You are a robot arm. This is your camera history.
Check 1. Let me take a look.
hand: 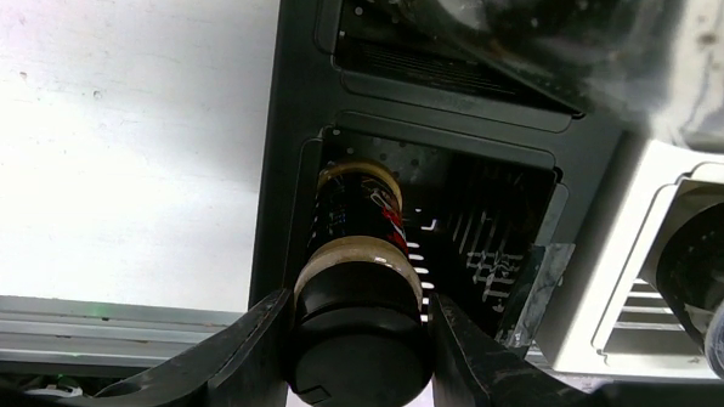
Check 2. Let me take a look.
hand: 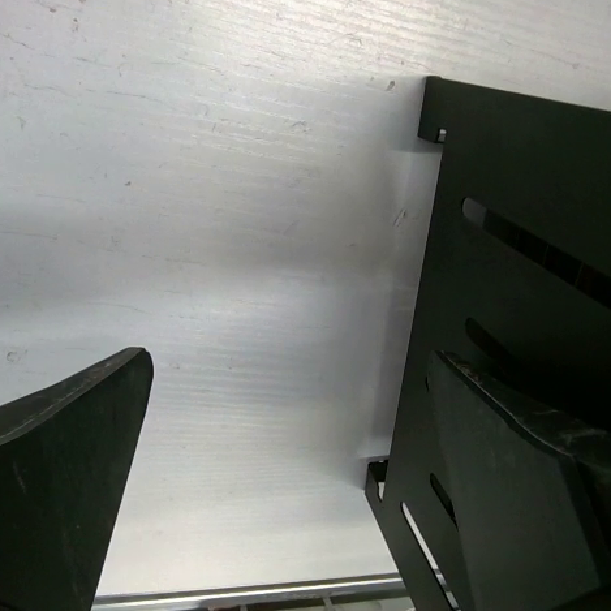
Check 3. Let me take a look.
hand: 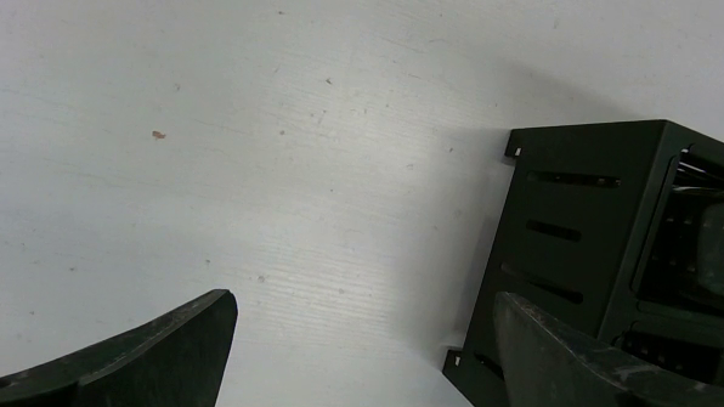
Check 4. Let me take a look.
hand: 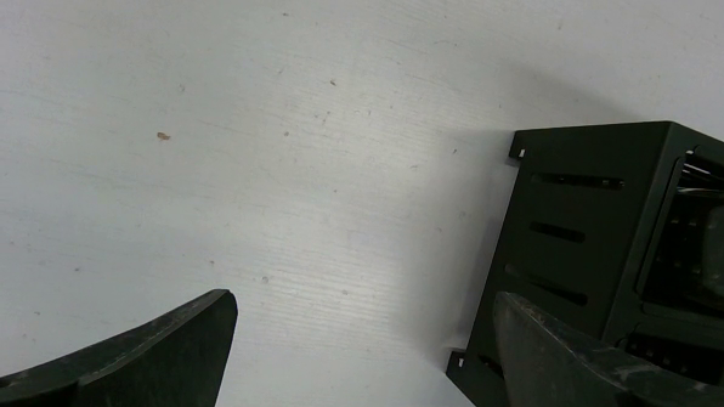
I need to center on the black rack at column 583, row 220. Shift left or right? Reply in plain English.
Going by the photo, right.
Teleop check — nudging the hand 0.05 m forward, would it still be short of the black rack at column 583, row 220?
Yes
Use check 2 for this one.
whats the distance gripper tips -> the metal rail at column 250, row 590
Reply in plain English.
About 0.184 m.
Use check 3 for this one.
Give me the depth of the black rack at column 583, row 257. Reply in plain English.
I'd say 0.252 m.
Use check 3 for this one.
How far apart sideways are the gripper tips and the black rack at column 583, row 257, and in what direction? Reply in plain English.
Roughly 0.113 m right.
